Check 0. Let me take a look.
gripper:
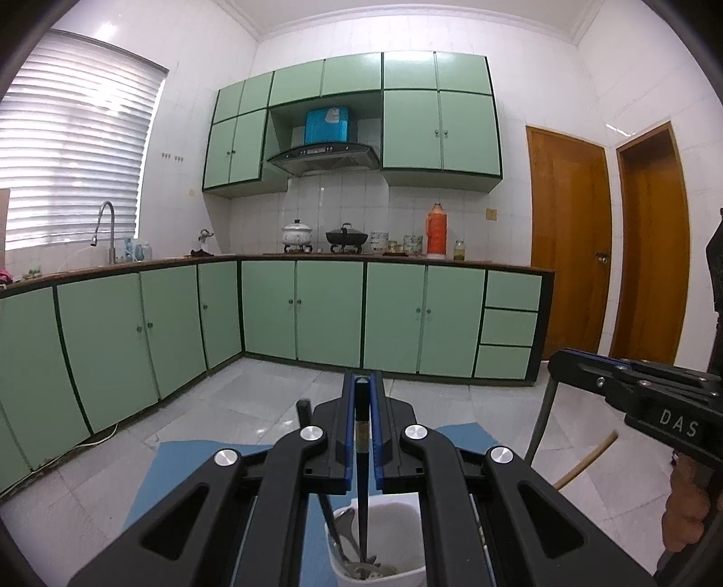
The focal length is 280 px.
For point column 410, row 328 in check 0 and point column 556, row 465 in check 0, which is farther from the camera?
Point column 410, row 328 in check 0.
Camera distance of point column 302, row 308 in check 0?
181 cm.
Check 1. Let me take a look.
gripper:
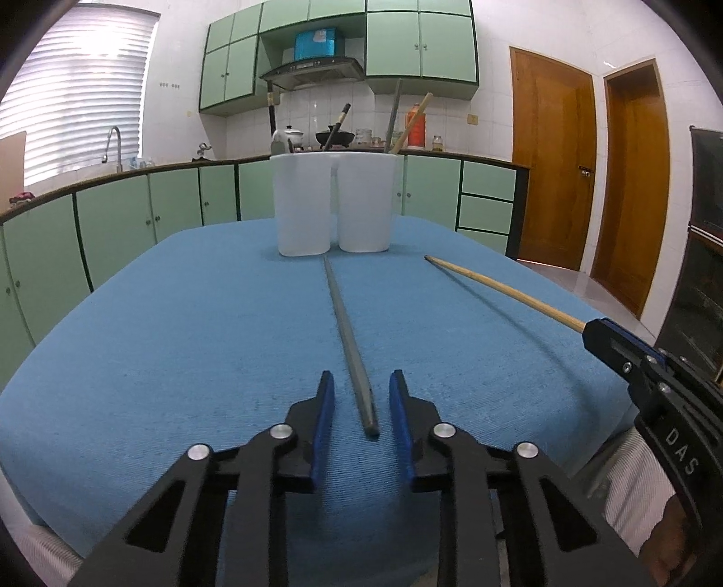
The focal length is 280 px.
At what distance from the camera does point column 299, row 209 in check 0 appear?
223 cm.
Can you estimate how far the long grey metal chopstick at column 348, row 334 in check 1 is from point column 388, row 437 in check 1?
7 cm.
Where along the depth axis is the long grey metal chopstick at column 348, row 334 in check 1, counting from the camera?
17 cm.
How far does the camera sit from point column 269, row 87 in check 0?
163 cm.
